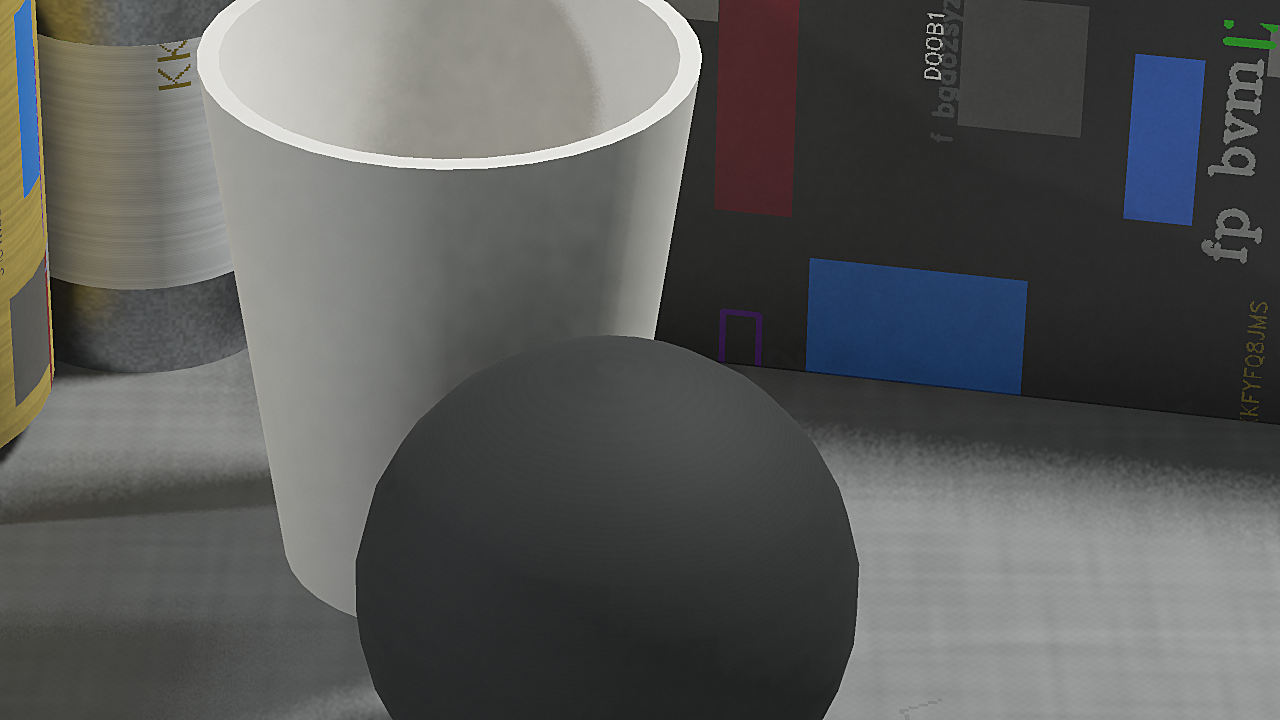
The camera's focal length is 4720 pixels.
<question>What depth does the camera see the surface at (547, 27) at in cm?</question>
<answer>68.8 cm.</answer>
<question>Calculate the distance from the surface at (1203, 200) to the surface at (606, 527). Give it in cm.</question>
<answer>15.8 cm.</answer>
<question>If I'm looking through this camera, how far away is the cup located at (426, 239) in cm?</question>
<answer>63.5 cm.</answer>
